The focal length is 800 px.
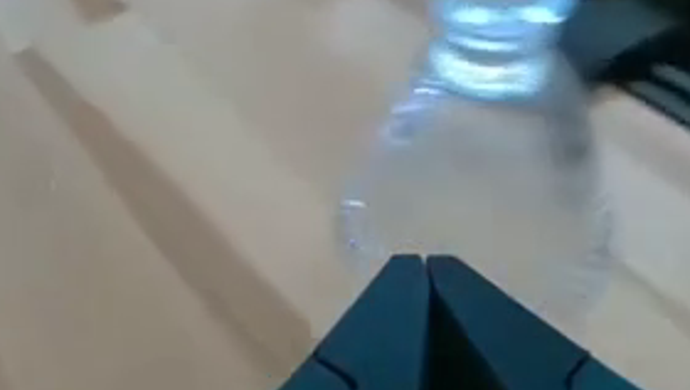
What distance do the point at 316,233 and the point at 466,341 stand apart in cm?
13.0

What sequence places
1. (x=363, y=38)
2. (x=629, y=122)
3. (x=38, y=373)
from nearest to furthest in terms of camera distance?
(x=38, y=373)
(x=629, y=122)
(x=363, y=38)

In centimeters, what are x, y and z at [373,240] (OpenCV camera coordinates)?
(0.7, 1.2, 20.7)

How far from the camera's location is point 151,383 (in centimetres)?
17.9

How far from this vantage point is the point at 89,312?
0.193m

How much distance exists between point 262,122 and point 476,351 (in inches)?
6.85

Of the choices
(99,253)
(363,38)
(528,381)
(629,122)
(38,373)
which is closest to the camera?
(528,381)

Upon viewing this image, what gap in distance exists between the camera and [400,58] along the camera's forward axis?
26.5 cm

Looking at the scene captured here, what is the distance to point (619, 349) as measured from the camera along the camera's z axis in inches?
7.16

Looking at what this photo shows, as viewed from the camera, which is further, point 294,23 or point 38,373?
point 294,23

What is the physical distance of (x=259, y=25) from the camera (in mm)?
281

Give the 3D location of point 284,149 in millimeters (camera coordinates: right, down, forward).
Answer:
(-18, -13, 233)

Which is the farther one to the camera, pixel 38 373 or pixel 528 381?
pixel 38 373

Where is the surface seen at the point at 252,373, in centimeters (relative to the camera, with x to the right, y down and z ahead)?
(-2.0, 4.0, 18.0)

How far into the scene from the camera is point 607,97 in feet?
0.804

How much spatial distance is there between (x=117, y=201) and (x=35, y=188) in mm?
25

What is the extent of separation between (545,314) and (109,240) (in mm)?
112

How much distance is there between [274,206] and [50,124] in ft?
0.263

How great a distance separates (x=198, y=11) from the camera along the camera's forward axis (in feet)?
0.948

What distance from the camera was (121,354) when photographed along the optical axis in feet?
0.605

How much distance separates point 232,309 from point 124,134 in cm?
7.6

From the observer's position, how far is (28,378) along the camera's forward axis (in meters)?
0.180

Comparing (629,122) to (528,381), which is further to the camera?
(629,122)
